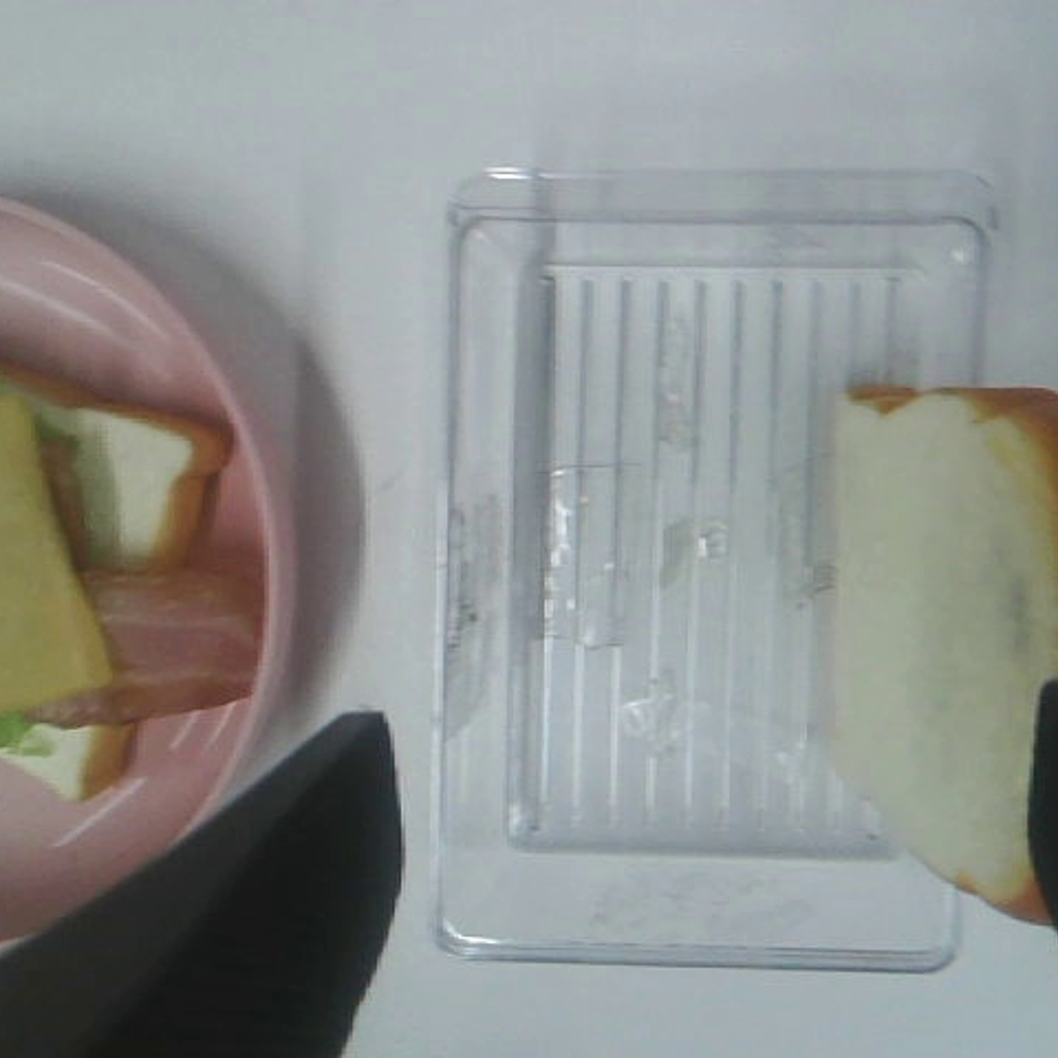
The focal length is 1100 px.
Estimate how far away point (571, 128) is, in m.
0.32
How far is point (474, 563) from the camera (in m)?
0.33
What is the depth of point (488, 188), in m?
0.32
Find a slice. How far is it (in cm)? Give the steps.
Pixel: (979, 642)
Edge pixels: (1004, 910), (1011, 388)
Size in pixels = sqrt((1011 - 1004)^2 + (910 - 388)^2) = 522 px
Real size ≈ 9.9 cm
Distance = focal length * real size / size in pixels = 1100 * 9.9 / 522 = 20.9 cm
